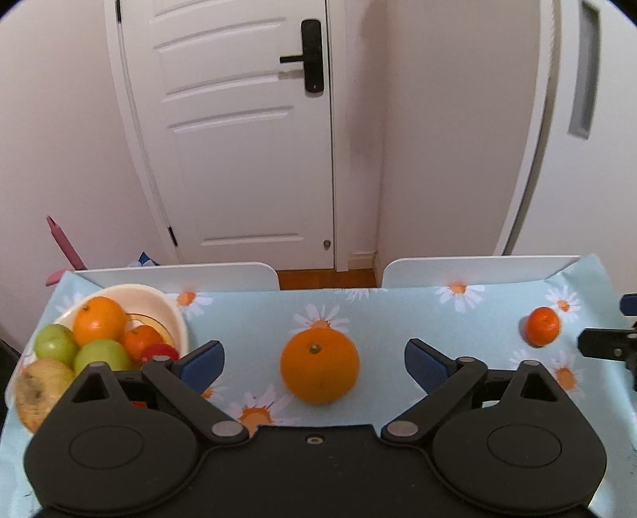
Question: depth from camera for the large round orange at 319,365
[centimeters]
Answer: 19.7 centimeters.

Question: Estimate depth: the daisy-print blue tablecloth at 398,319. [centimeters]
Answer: 27.2 centimeters.

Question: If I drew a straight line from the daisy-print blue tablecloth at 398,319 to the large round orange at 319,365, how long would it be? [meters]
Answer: 0.108 meters.

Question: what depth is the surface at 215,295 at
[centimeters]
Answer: 30.2 centimeters.

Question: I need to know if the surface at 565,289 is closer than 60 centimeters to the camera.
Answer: Yes.

